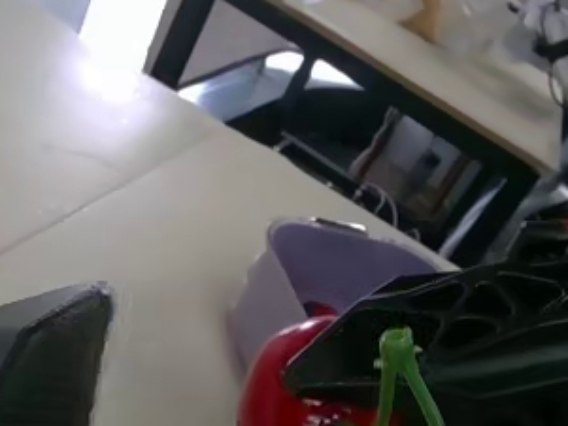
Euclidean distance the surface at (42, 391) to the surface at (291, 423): 49 millimetres.
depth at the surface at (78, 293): 89 millimetres.
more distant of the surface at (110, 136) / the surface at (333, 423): The surface at (110, 136).
